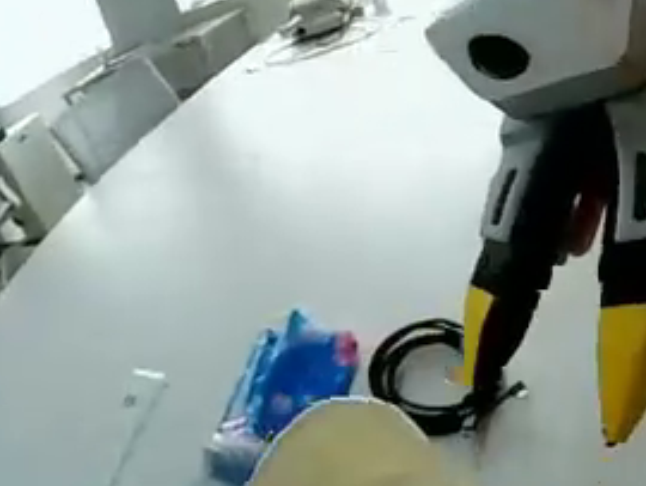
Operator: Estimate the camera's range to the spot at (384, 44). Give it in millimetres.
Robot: It's about 1171 mm away.
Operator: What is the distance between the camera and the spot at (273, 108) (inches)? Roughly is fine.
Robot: Roughly 40 in.
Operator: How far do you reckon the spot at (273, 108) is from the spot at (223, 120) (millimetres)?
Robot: That's roughly 134 mm.
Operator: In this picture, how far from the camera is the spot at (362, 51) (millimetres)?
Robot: That's 1166 mm.
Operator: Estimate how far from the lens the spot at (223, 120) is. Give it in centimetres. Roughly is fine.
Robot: About 109 cm.
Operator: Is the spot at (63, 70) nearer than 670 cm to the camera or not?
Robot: Yes
